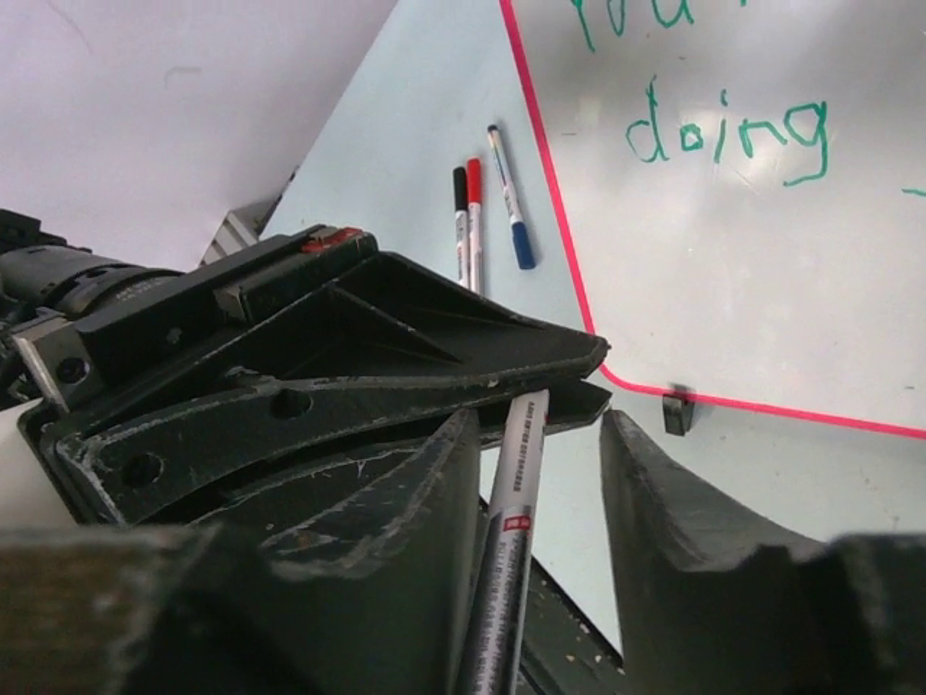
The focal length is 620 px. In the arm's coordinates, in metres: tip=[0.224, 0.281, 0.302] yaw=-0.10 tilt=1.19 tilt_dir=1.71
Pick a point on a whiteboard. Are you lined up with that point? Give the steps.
Whiteboard: pixel (851, 170)
Going straight down, the gripper lands at: (776, 474)
Error right in the image ≈ 0.069 m
Error up in the image ≈ 0.122 m
Image right, in the arm's axes = (cos(yaw), sin(yaw)) = (cos(-0.10), sin(-0.10)) = (0.995, -0.100)
Image up, in the arm's axes = (-sin(yaw), cos(yaw)) = (0.100, 0.995)
Move = error right × image right + error up × image up = 0.069 × (0.995, -0.100) + 0.122 × (0.100, 0.995) = (0.081, 0.114) m
Target = tip + move = (0.224, 0.281) + (0.081, 0.114) = (0.305, 0.395) m
Length of the move = √(0.081² + 0.114²) = 0.140 m
Lined up (within 0.02 m)? 0.140 ≥ 0.02, so no
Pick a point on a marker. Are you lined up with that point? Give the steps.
Marker: pixel (523, 249)
Going straight down, the gripper lands at: (776, 474)
Error right in the image ≈ -0.181 m
Error up in the image ≈ 0.186 m
Image right, in the arm's axes = (cos(yaw), sin(yaw)) = (cos(-0.10), sin(-0.10)) = (0.995, -0.100)
Image up, in the arm's axes = (-sin(yaw), cos(yaw)) = (0.100, 0.995)
Move = error right × image right + error up × image up = -0.181 × (0.995, -0.100) + 0.186 × (0.100, 0.995) = (-0.161, 0.203) m
Target = tip + move = (0.224, 0.281) + (-0.161, 0.203) = (0.063, 0.484) m
Length of the move = √((-0.161)² + 0.203²) = 0.259 m
Lined up (within 0.02 m)? 0.259 ≥ 0.02, so no
